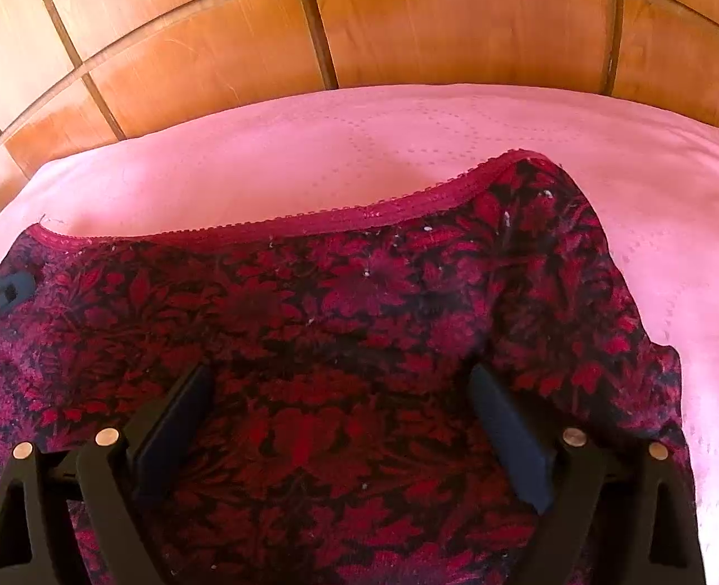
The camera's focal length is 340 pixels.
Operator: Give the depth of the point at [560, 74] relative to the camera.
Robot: roughly 12.4in
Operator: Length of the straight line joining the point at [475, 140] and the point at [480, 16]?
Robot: roughly 8.5in
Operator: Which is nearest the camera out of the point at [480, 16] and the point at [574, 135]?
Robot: the point at [574, 135]
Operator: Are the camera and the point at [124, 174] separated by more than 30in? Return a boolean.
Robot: false
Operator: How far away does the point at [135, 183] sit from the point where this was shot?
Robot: roughly 11.1in
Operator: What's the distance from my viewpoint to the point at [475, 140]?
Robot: roughly 9.0in
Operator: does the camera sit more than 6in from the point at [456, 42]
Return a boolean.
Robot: true
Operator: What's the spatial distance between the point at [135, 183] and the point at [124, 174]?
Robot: roughly 1.9in
